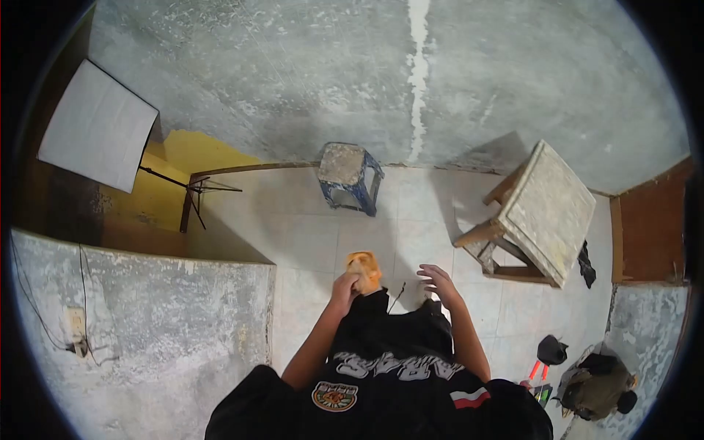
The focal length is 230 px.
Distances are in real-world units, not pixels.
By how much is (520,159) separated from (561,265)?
830 millimetres

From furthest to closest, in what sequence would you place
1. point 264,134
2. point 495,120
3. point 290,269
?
point 290,269 → point 264,134 → point 495,120

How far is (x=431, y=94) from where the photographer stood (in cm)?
75.9

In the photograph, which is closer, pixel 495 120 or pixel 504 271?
pixel 495 120

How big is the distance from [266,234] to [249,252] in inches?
8.73

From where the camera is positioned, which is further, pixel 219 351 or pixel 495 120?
pixel 219 351

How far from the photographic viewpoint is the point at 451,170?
4.769 ft

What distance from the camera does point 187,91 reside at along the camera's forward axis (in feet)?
2.30

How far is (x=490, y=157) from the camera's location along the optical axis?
46.68 inches

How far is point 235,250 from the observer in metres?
1.70

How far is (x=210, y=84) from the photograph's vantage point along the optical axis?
27.17 inches

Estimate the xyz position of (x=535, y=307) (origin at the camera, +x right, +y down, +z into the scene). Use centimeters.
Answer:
(133.8, 58.9, 120.1)

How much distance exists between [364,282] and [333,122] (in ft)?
2.83

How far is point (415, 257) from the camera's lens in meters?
1.42

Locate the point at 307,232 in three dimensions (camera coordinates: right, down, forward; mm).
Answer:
(-349, 29, 1589)

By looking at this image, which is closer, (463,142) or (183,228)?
(463,142)

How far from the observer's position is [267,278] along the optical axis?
4.813 ft

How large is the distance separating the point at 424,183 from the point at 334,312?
1.21 m

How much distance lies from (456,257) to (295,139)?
1.26 m

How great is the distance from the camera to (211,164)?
1.63 m

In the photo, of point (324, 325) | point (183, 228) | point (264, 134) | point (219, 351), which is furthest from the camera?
point (183, 228)

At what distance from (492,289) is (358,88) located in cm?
141.3

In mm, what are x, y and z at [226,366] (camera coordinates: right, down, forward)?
(-755, 808, 975)
